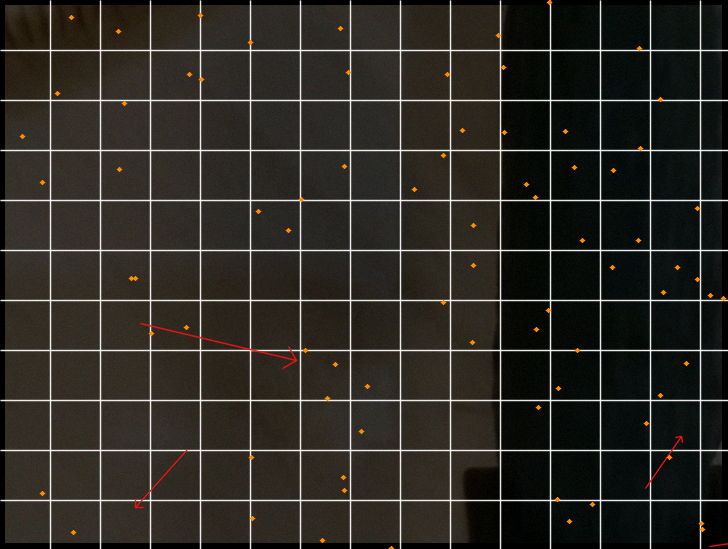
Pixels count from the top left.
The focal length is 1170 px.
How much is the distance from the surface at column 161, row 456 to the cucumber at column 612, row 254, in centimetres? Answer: 13.7 centimeters
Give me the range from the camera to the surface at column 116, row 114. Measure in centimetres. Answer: 27.0 centimeters
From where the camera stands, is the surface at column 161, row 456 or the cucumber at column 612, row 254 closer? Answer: the cucumber at column 612, row 254
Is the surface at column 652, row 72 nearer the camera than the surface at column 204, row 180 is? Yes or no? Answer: yes
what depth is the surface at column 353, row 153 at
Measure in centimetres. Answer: 27.2 centimeters
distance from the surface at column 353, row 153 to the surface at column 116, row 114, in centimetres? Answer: 5.4 centimeters
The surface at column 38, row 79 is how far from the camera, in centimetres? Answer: 27.0 centimeters
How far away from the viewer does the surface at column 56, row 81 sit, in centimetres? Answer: 27.0 centimeters
